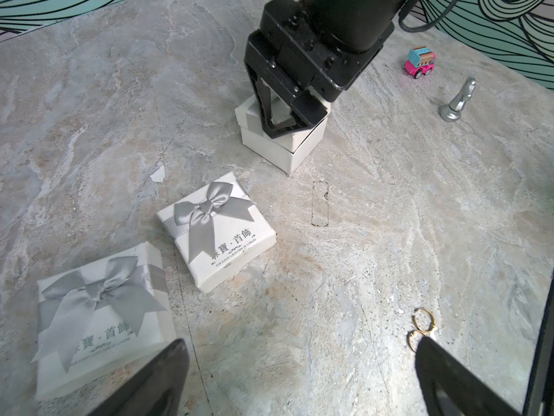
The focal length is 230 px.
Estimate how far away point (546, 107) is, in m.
0.393
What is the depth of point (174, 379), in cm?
8.2
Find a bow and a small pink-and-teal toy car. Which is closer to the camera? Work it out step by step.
Bow: at (79, 296), depth ≈ 16.0 cm
Small pink-and-teal toy car: at (420, 61), depth ≈ 36.4 cm
Depths: 16.0 < 36.4
Closer: bow
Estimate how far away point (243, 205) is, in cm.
20.8
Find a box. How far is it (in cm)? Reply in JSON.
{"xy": [222, 233], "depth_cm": 19.5}
